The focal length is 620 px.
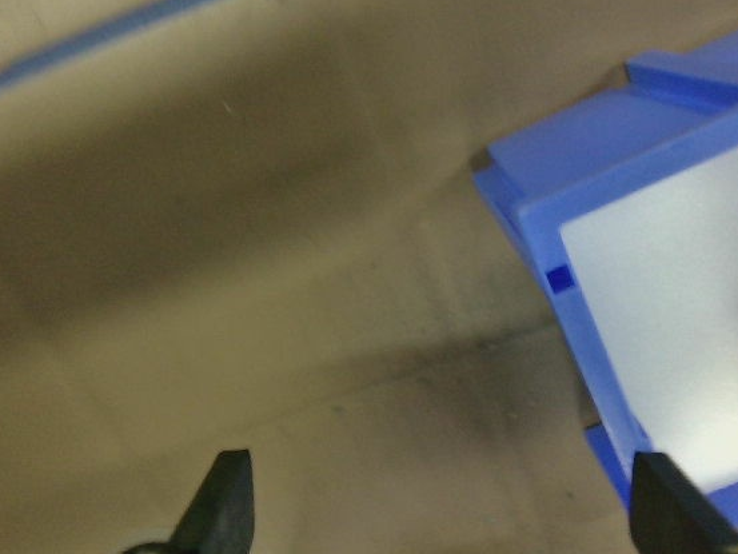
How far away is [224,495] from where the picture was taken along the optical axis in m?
0.12

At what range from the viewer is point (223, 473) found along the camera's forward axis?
0.424ft

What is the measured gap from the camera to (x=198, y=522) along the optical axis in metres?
0.11

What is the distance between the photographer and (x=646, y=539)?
0.434 feet
